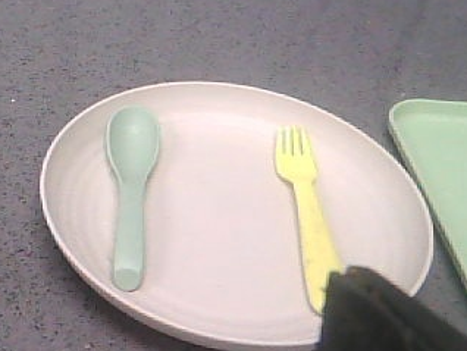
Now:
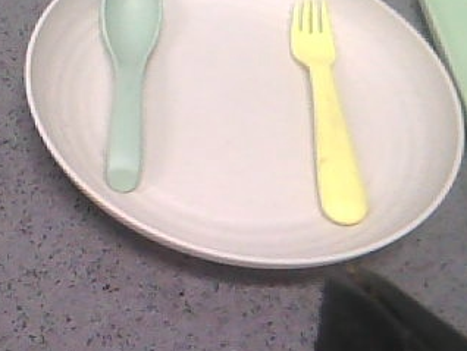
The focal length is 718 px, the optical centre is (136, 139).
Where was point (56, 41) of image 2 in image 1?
[66, 163]
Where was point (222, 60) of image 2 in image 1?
[215, 179]
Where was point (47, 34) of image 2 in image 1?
[59, 156]
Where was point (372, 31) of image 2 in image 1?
[347, 152]
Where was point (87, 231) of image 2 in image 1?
[95, 327]
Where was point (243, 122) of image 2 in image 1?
[235, 232]
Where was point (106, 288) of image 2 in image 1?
out of view
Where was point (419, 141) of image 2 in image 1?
[396, 245]
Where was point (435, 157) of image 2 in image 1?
[410, 257]
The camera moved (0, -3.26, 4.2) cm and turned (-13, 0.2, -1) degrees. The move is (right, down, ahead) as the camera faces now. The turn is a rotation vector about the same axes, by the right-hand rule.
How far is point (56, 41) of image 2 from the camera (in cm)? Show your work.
Same point in image 1: (66, 163)
Lens distortion: small
With the camera's turn undone = (66, 163) rotated by (13, -0.2, 1) degrees = (63, -3)
Parallax in y = -3 − 41 = -44 px
Pixels from centre = -3 − 139 = -142 px
Depth = (focal length × move down − pixels from centre × move ahead) / parallax = (718 × (-3.26) − (-142) × 4.2) / (-44) = (-2340.68 − (-596.4)) / (-44) = -1744.28 / (-44) = 39.6 cm
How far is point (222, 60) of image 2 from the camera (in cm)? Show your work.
Same point in image 1: (215, 179)
Lens distortion: small
With the camera's turn undone = (215, 179) rotated by (13, -0.2, 1) degrees = (214, 16)
Parallax in y = 16 − 60 = -44 px
Pixels from centre = 16 − 139 = -123 px
Depth = (focal length × move down − pixels from centre × move ahead) / parallax = (718 × (-3.26) − (-123) × 4.2) / (-44) = (-2340.68 − (-516.6)) / (-44) = -1824.08 / (-44) = 41.5 cm
